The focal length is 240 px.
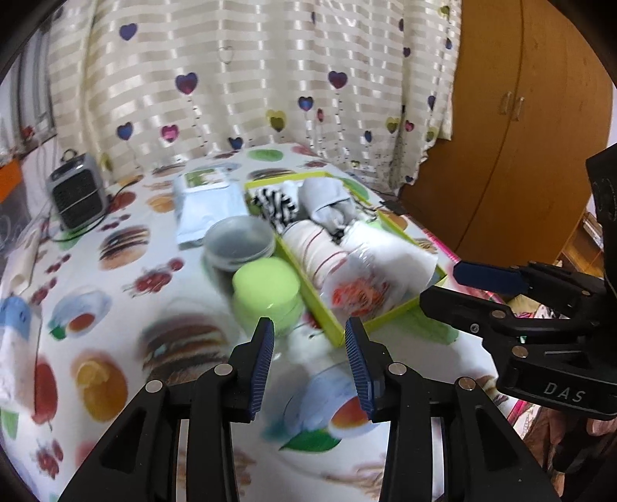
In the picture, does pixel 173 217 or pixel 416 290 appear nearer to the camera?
pixel 416 290

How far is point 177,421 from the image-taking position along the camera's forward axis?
0.062m

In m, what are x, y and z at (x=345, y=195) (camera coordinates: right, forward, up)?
(0.043, 0.268, 0.078)

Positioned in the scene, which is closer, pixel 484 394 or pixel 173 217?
pixel 484 394

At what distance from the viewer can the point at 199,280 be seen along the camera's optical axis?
25.1 cm

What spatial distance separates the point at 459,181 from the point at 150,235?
3.451 ft

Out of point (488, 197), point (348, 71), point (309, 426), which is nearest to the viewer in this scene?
point (309, 426)

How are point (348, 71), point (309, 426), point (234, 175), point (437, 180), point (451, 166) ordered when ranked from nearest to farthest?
point (309, 426) < point (234, 175) < point (348, 71) < point (451, 166) < point (437, 180)

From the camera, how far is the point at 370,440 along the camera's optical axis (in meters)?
0.146

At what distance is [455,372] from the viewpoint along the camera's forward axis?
0.621 ft

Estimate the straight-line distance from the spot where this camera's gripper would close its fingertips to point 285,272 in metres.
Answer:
0.068

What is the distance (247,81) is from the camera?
48.4 centimetres

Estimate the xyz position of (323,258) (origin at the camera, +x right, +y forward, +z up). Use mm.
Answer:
(15, 229, 4)

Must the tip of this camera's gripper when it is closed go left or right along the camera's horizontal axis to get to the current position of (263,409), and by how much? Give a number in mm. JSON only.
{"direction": "left", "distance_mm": 36}

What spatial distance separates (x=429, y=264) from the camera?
0.224 m

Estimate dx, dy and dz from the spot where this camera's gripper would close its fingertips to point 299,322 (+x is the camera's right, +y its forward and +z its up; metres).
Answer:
(-0.008, 0.097, -0.024)

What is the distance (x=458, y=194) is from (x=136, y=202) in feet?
3.585

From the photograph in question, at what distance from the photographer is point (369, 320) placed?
0.687ft

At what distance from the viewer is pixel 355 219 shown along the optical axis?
0.259 m

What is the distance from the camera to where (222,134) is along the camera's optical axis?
0.567 m

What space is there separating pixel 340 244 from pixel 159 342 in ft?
0.698

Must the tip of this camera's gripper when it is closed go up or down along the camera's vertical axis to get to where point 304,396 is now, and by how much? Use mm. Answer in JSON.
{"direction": "down", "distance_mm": 76}

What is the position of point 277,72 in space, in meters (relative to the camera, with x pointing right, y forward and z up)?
(-0.084, 0.497, 0.523)

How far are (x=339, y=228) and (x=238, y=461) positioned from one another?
24.4cm

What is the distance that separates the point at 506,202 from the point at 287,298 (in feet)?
3.075

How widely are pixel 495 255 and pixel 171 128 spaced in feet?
3.932

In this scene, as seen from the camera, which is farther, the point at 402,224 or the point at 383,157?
the point at 383,157
